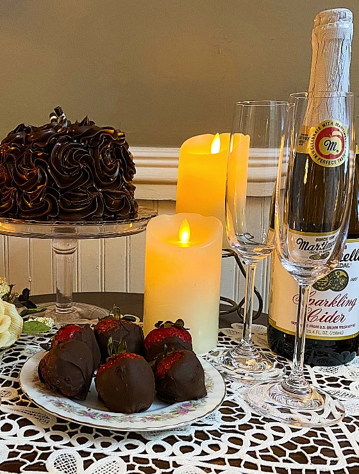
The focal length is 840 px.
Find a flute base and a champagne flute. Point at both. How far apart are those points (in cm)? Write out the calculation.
Flute base: pixel (295, 406), depth ≈ 61.7 cm
Champagne flute: pixel (309, 237), depth ≈ 60.2 cm
Difference across the image ≈ 12.4 cm
Depth difference = 61.7 − 60.2 = 1.5 cm
Distance = √(difference across the image² + depth difference²) = √(12.4² + 1.5²) = 12.5 cm
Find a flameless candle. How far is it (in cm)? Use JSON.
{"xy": [183, 275], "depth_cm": 71.2}
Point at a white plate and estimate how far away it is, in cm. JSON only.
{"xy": [122, 421], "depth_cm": 55.7}
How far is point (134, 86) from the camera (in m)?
1.044
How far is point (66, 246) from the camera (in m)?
0.832
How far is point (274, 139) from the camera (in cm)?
64.4
